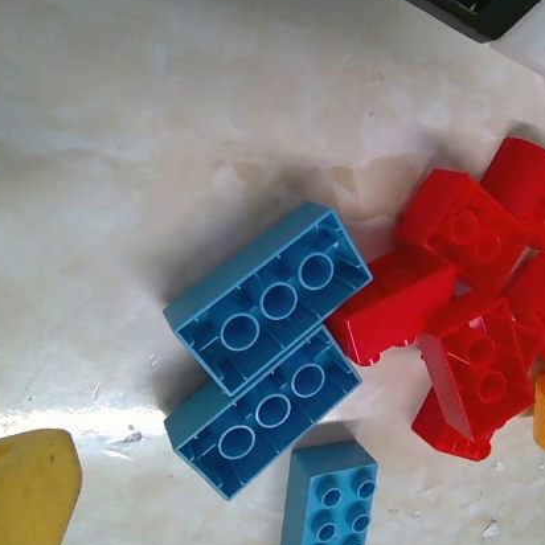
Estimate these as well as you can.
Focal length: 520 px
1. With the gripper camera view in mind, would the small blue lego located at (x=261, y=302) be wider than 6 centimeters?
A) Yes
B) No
B
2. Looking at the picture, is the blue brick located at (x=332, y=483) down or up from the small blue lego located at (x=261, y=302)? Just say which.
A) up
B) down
B
